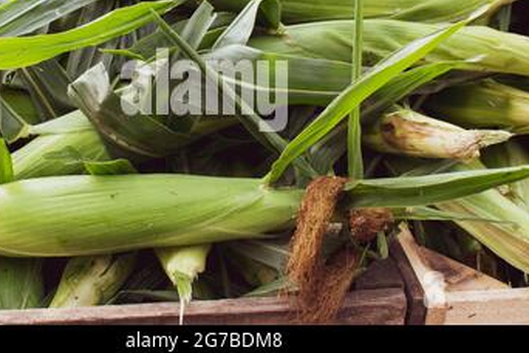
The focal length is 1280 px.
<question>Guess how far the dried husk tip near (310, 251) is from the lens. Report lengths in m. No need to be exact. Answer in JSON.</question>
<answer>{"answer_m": 0.77}</answer>
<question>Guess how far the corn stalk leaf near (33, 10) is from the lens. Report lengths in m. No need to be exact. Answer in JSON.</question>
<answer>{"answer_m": 0.88}</answer>
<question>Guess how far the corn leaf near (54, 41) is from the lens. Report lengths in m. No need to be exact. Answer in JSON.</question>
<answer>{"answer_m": 0.82}</answer>
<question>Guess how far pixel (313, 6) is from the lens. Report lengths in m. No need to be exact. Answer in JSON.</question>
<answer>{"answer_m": 0.90}</answer>
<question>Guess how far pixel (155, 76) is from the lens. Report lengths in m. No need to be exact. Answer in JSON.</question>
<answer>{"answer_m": 0.82}</answer>
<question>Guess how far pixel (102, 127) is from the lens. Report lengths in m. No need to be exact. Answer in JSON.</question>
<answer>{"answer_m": 0.83}</answer>
